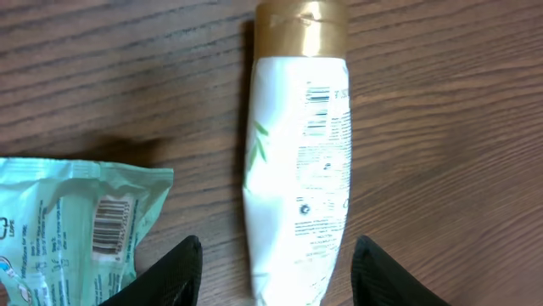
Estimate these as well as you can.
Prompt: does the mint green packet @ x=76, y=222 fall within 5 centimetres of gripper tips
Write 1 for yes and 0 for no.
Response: 0

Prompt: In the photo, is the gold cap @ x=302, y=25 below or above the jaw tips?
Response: above

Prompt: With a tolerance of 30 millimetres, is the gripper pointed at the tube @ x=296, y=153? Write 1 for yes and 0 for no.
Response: 1

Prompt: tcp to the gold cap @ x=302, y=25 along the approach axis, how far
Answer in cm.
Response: 7 centimetres

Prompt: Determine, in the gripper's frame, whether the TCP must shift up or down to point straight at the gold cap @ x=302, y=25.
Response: up

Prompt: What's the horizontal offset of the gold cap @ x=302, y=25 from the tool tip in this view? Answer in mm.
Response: right by 14 millimetres

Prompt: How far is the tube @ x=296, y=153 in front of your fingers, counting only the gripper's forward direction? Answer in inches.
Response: 2 inches

